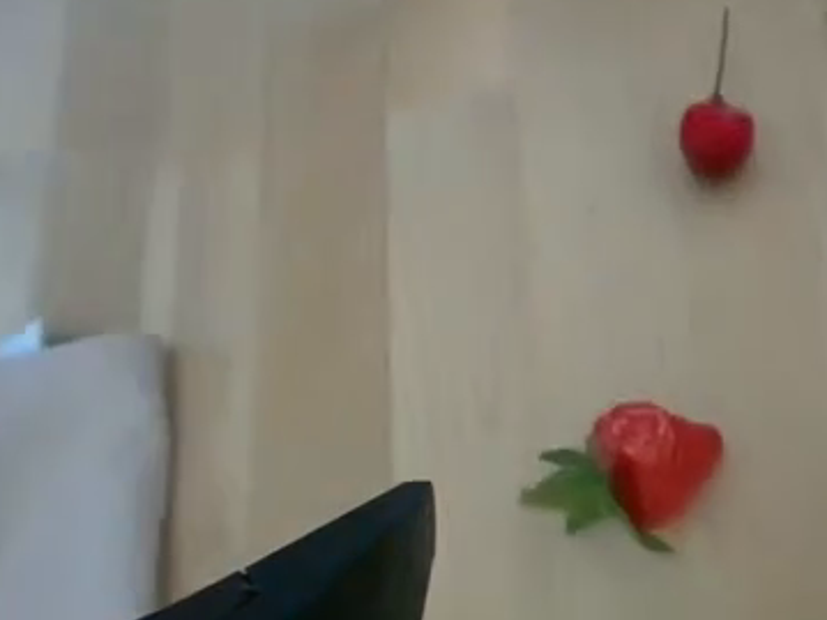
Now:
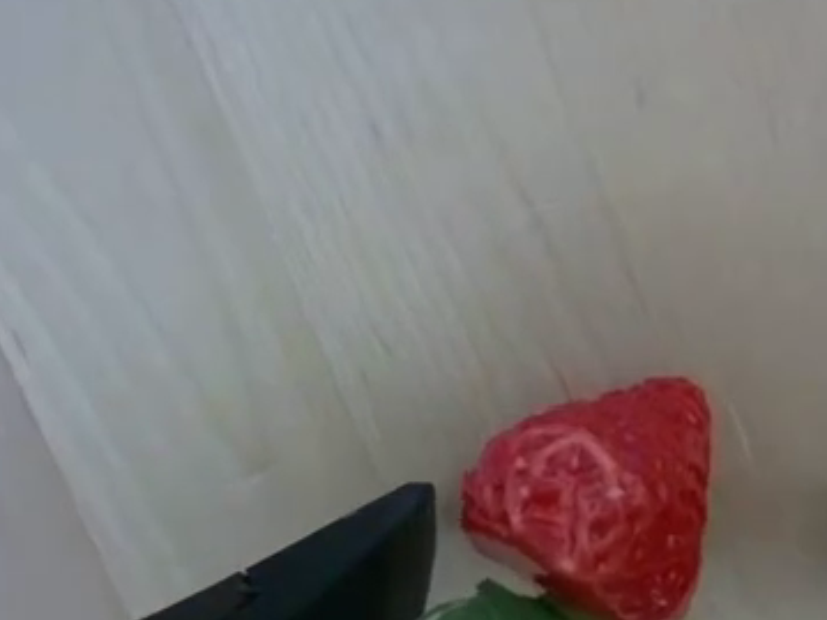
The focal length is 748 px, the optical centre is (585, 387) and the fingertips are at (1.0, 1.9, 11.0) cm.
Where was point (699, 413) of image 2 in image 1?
[723, 439]
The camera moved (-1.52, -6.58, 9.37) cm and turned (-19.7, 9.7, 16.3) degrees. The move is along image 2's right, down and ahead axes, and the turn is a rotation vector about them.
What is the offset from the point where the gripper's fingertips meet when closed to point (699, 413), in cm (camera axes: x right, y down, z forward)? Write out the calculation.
Match in image 1: (723, 439)
Lens distortion: small
Corrected for the turn = (723, 439) rotated by (19.7, -9.7, -16.3) degrees = (570, 156)
Shift in y = 156 - 413 = -257 px
Pixels from centre = 156 - 387 = -231 px
Depth = (focal length × move down - pixels from centre × move ahead) / shift = (748 × (-6.58) - (-231) × 9.37) / (-257) = (-4921.84 - (-2164.47)) / (-257) = -2757.37 / (-257) = 10.7 cm
Right of the camera = (x - centre x) × depth / focal length = (699 - 585) × 10.7 / 748 = 1.6 cm
Down from the camera = (y - centre y) × depth / focal length = (413 - 387) × 10.7 / 748 = 0.4 cm
Offset = (right, down, depth) - fingertips = (1.6, 0.4, 10.7) - (1.0, 1.9, 11.0) = (0.6, -1.5, -0.3) cm
Between the fingers? maybe
